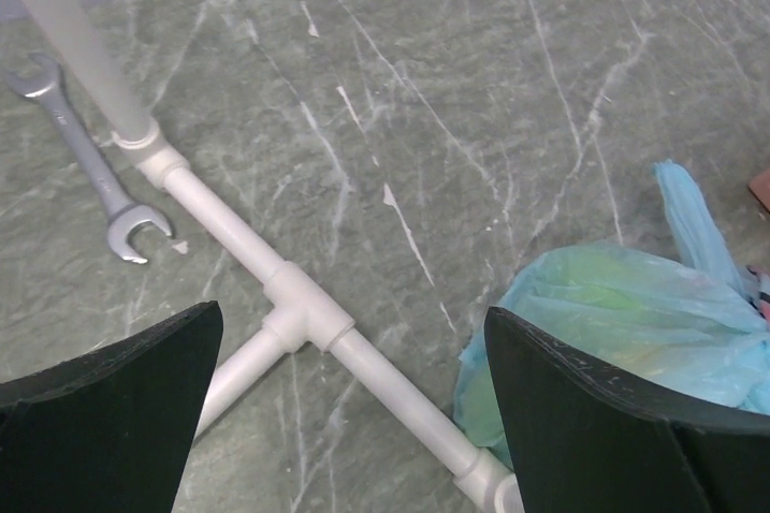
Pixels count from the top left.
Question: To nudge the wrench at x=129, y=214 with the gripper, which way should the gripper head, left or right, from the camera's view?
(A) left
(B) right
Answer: A

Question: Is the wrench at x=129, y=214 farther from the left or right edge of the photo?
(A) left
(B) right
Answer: B

